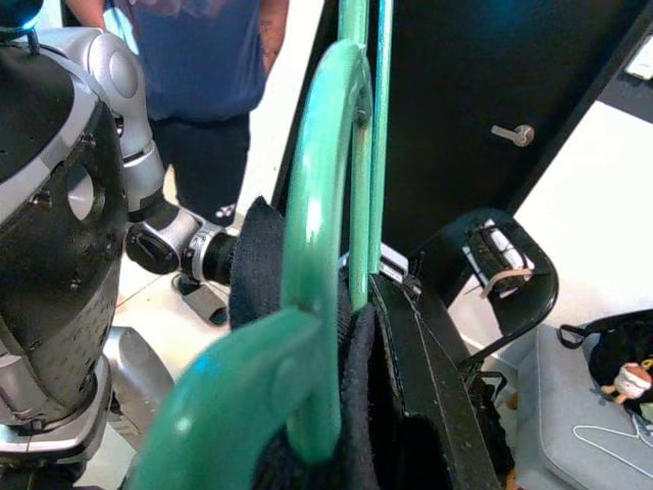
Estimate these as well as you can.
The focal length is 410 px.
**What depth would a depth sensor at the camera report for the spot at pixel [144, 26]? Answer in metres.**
Approximately 0.873 m

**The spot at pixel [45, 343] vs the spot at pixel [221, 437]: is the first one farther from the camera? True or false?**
True

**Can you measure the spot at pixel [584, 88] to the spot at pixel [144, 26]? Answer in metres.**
Approximately 1.074 m

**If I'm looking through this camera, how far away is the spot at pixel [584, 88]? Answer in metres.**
Approximately 1.063 m

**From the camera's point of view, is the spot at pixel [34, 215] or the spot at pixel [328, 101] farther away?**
The spot at pixel [34, 215]

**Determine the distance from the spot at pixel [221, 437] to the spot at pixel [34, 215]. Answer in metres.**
Approximately 0.245 m

